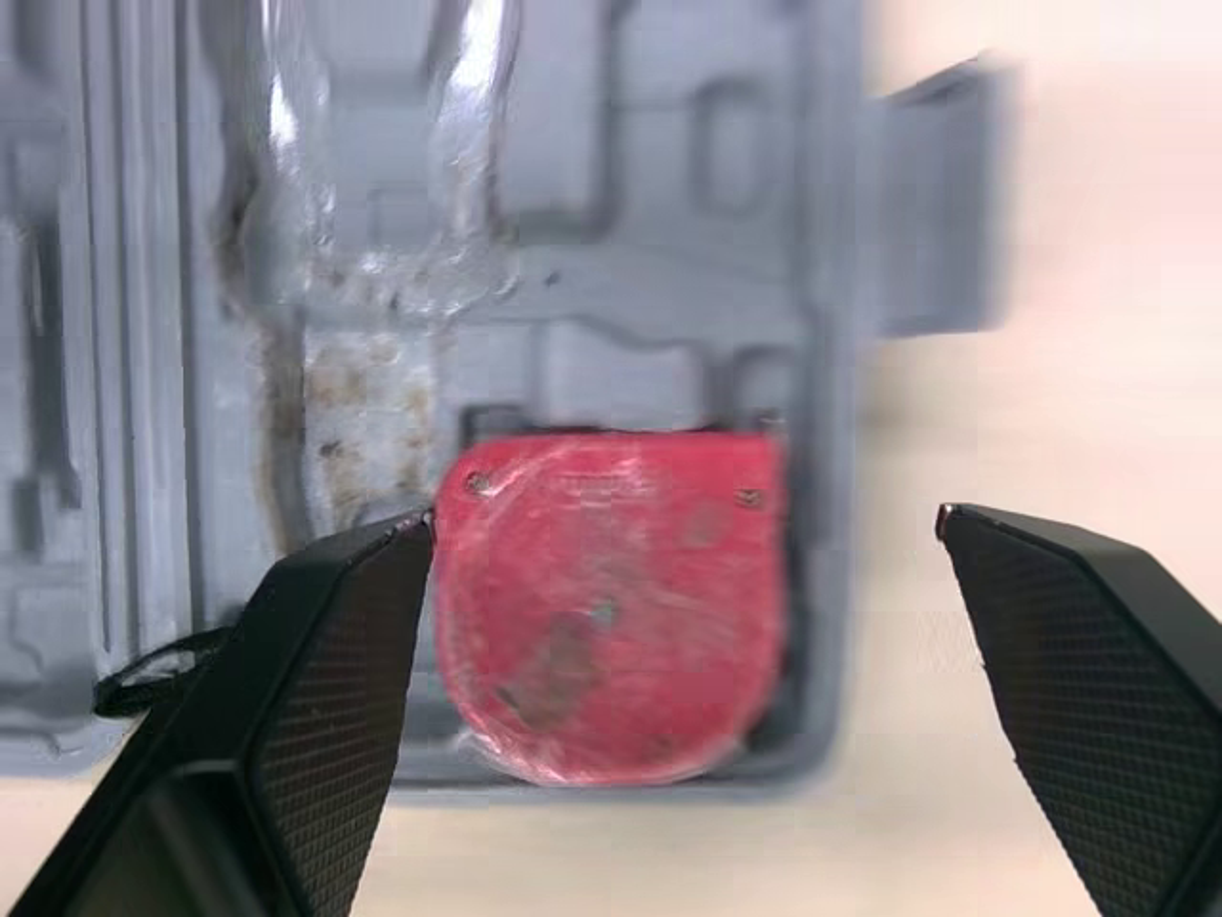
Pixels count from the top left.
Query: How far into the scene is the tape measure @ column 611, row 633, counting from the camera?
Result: Approximately 13.0 centimeters.
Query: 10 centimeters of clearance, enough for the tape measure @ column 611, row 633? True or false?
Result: True.
